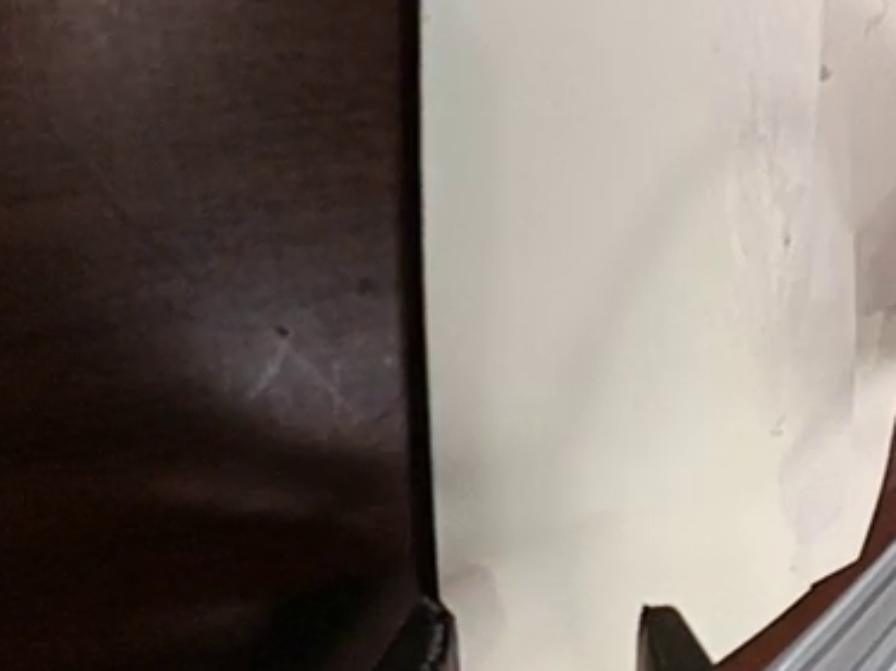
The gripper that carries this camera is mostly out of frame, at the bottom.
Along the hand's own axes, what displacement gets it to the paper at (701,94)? Right by 25 millimeters, up by 52 millimeters, forward by 66 millimeters
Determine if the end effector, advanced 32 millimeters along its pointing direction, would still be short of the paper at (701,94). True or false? True
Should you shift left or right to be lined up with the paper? Right
